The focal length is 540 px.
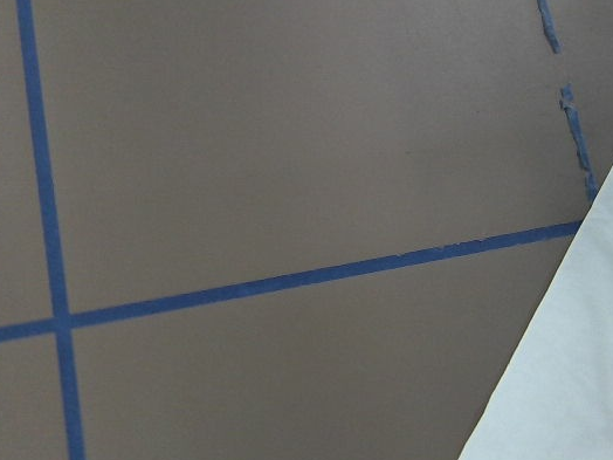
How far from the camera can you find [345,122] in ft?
1.34

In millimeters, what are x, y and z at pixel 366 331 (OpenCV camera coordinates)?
(43, 72, 383)

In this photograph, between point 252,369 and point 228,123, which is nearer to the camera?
point 252,369

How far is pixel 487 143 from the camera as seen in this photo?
1.378 ft

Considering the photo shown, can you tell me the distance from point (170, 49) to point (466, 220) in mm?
252

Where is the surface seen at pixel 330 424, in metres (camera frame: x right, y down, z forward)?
(0.016, 0.132, 0.369)

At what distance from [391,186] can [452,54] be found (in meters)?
0.12

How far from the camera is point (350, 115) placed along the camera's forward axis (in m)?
0.41

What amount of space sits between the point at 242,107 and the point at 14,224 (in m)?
0.17

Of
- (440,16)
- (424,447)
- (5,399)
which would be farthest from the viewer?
(440,16)

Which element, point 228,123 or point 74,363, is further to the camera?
point 228,123

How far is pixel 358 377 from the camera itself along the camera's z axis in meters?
0.38

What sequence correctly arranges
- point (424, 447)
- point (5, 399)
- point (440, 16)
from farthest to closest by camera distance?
point (440, 16) > point (424, 447) > point (5, 399)

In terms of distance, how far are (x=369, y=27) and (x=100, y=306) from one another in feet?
0.94

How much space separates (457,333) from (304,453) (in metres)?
0.14

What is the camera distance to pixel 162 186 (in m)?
0.38

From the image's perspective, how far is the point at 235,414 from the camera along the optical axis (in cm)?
36.3

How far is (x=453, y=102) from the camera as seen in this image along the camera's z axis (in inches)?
16.63

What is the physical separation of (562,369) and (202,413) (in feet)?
0.85

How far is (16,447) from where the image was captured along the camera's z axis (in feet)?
1.13

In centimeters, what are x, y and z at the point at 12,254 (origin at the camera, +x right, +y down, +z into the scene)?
(-19.4, 1.6, 36.3)

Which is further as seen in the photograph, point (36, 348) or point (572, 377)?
point (572, 377)

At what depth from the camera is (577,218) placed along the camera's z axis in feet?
1.38
